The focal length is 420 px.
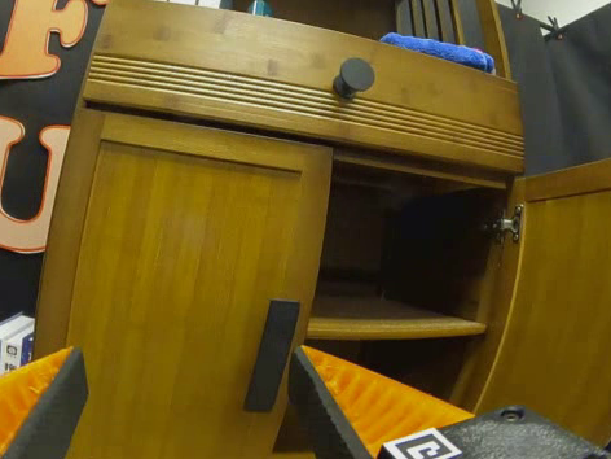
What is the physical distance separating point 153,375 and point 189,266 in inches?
5.38

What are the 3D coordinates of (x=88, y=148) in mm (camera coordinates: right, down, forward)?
(-204, -84, 346)

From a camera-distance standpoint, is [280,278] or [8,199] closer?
[280,278]

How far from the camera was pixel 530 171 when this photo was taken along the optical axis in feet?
3.397

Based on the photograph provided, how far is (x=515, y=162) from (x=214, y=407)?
47.3 cm

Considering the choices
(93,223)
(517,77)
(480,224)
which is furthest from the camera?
(517,77)

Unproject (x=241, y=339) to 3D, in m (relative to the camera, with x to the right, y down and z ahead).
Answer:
(-0.058, 0.126, 0.404)

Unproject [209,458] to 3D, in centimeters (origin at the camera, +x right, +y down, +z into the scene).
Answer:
(-8.4, 30.6, 40.6)

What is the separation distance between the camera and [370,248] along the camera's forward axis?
2.537 feet

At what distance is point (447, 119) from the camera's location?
17.78 inches

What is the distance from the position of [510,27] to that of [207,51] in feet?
3.611

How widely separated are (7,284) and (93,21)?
65.7 centimetres

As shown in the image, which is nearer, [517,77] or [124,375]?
[124,375]

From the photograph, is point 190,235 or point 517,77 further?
point 517,77

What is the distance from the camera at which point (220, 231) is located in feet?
1.286

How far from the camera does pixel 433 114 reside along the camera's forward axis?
44.6cm

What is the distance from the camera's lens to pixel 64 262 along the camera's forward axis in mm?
343

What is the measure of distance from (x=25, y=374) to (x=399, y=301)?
65.1 cm

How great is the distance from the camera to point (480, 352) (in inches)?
19.34

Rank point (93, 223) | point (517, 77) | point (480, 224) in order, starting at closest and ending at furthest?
point (93, 223) < point (480, 224) < point (517, 77)

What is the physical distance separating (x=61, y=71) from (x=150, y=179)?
51.0cm

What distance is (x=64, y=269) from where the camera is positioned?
343 mm

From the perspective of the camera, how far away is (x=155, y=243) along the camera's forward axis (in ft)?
1.226
